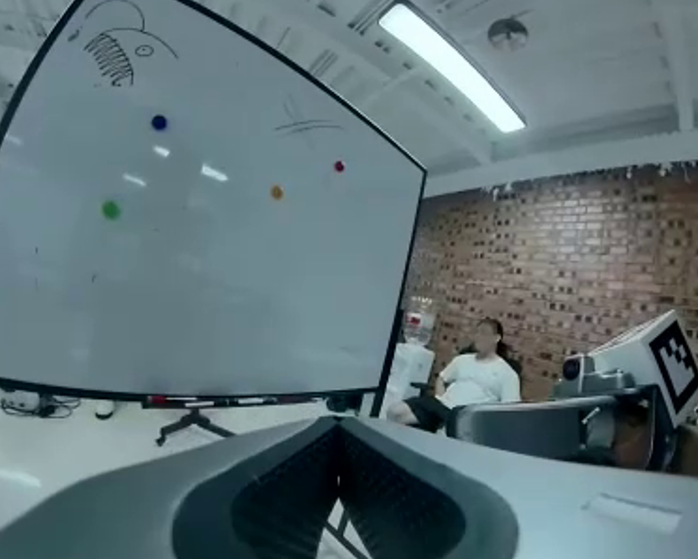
Query: Estimate how far from the lens the red magnet at pixel <340, 164> is.
Result: 0.81 m.
Query: Estimate how far from the lens the spot at pixel <218, 394> is.
Result: 0.62 m.
Query: Estimate how far from the lens the blue magnet at pixel <160, 120> is.
Result: 0.47 m.
